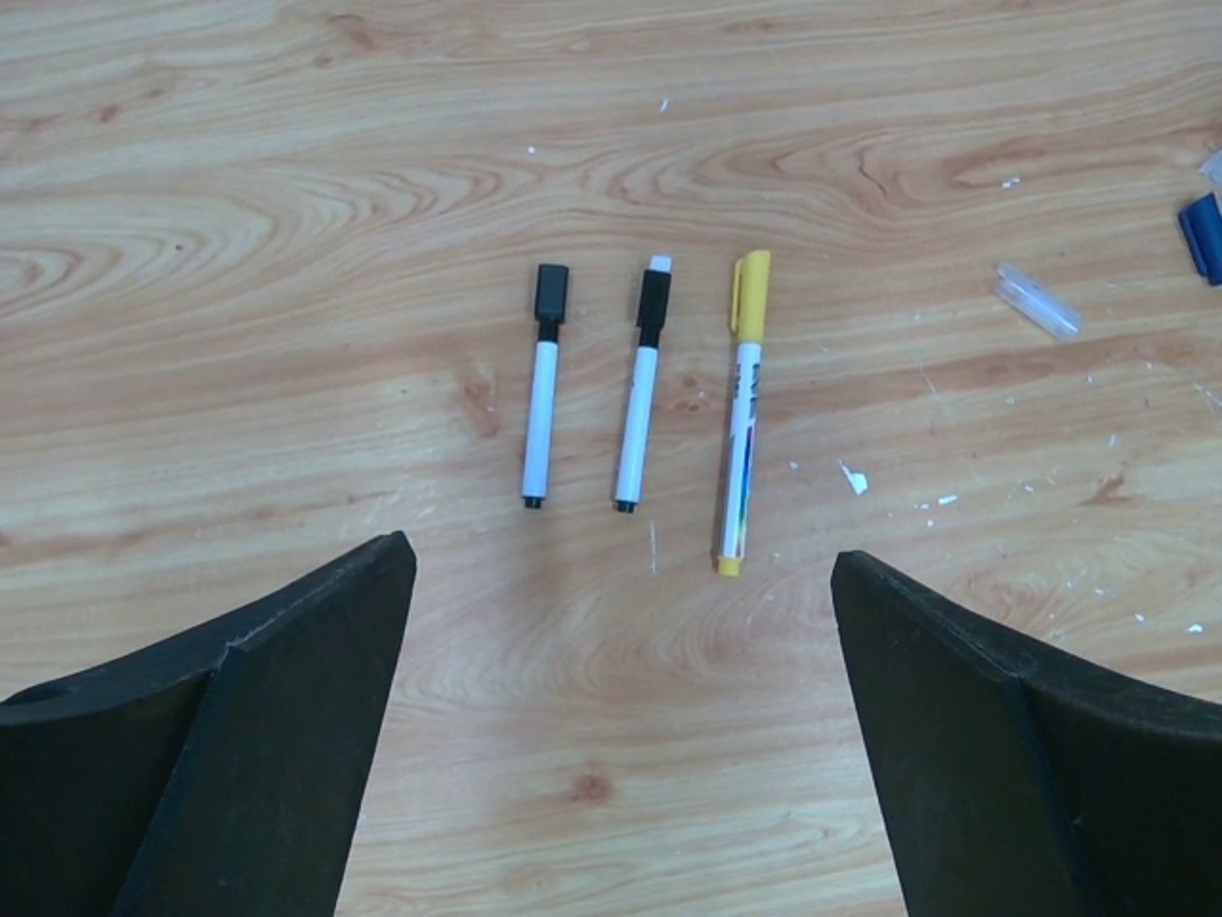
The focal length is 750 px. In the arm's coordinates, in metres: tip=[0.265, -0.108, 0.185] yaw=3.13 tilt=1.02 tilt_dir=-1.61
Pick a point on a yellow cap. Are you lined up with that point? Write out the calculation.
Yellow cap: pixel (753, 272)
Where the gripper would land if lowered straight down: (606, 565)
Error right in the picture ~ 0.060 m
Error up in the picture ~ 0.128 m
Picture right, in the arm's axes = (cos(yaw), sin(yaw)) = (cos(3.13), sin(3.13)) = (-1.000, 0.012)
Picture up, in the arm's axes = (-sin(yaw), cos(yaw)) = (-0.012, -1.000)
Move = error right * picture right + error up * picture up = 0.060 * (-1.000, 0.012) + 0.128 * (-0.012, -1.000) = (-0.062, -0.127) m
New position = tip + move = (0.265, -0.108) + (-0.062, -0.127) = (0.203, -0.235) m
Distance to move = sqrt((-0.062)**2 + (-0.127)**2) = 0.141 m
Lined up (within 0.02 m)? 0.141 >= 0.02, so no
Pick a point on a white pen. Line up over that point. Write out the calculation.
White pen: pixel (655, 287)
Where the gripper would land if lowered straight down: (606, 565)
Error right in the picture ~ 0.018 m
Error up in the picture ~ 0.117 m
Picture right, in the arm's axes = (cos(yaw), sin(yaw)) = (cos(3.13), sin(3.13)) = (-1.000, 0.012)
Picture up, in the arm's axes = (-sin(yaw), cos(yaw)) = (-0.012, -1.000)
Move = error right * picture right + error up * picture up = 0.018 * (-1.000, 0.012) + 0.117 * (-0.012, -1.000) = (-0.019, -0.117) m
New position = tip + move = (0.265, -0.108) + (-0.019, -0.117) = (0.246, -0.225) m
Distance to move = sqrt((-0.019)**2 + (-0.117)**2) = 0.119 m
Lined up before the move (within 0.02 m)? 0.119 >= 0.02, so no
